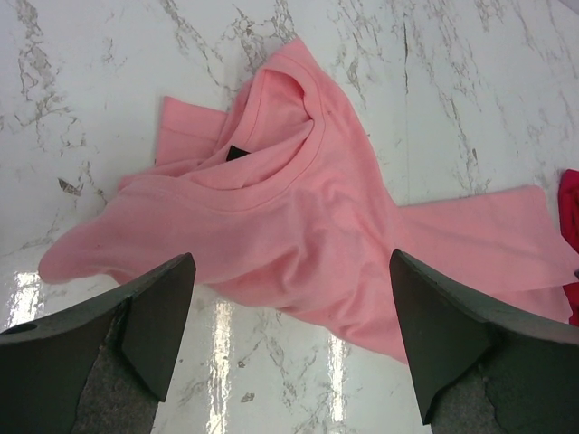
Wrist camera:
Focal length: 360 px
- Nudging the small black tag near (236, 153) sideways with fingers on its right side in the camera's view: away from the gripper or toward the gripper?
1: away from the gripper
2: toward the gripper
- 1
- If the gripper's shell got scuffed by the small black tag near (236, 153), which side, left or right in the camera's view, would the scuff least likely be on?
1: left
2: right
- 2
